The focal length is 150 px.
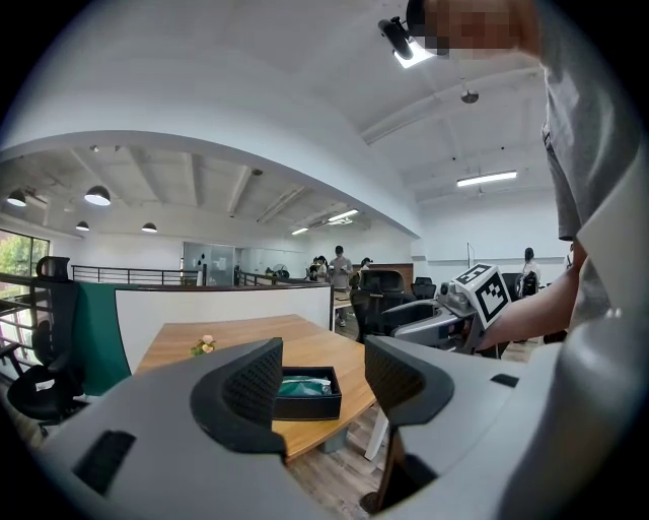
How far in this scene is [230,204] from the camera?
490.1 centimetres

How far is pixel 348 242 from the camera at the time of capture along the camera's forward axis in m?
5.583

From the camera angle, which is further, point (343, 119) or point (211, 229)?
point (211, 229)

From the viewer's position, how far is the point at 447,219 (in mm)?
3375

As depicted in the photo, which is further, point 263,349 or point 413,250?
point 413,250

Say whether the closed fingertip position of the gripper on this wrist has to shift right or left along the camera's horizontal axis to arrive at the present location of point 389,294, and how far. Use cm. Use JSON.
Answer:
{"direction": "right", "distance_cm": 45.2}

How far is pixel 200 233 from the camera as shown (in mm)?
4856

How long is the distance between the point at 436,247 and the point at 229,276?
23.450 feet

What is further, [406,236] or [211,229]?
[211,229]

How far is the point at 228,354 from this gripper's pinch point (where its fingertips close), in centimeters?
7.6

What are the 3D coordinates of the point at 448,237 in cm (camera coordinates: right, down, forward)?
(330.9, -62.7, 336.9)

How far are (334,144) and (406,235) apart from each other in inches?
140.04

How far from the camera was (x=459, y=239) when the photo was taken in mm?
3161

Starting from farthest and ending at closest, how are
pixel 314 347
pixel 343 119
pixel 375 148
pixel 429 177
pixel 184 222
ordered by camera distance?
pixel 184 222, pixel 429 177, pixel 375 148, pixel 343 119, pixel 314 347

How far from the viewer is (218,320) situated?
3.092 feet

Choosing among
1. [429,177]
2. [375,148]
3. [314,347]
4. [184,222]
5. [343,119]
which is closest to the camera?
[314,347]

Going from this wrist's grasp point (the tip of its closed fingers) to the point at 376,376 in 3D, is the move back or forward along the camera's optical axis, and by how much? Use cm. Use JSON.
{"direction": "back", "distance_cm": 2.3}

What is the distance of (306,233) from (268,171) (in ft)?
15.003

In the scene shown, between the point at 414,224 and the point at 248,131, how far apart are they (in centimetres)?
385.1

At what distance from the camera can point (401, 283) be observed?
0.997 m

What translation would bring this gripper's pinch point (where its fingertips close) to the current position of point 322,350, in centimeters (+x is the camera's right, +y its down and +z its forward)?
(-1.1, 38.8, 57.7)

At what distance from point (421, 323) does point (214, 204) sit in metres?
6.950

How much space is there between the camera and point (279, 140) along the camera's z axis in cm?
132.8

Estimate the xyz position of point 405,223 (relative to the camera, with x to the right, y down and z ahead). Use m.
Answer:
(1.802, -0.817, 3.105)

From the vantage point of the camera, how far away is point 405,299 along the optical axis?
945 mm

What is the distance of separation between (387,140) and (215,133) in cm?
269.0

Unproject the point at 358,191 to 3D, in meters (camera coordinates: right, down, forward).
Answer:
(0.510, -1.016, 2.098)
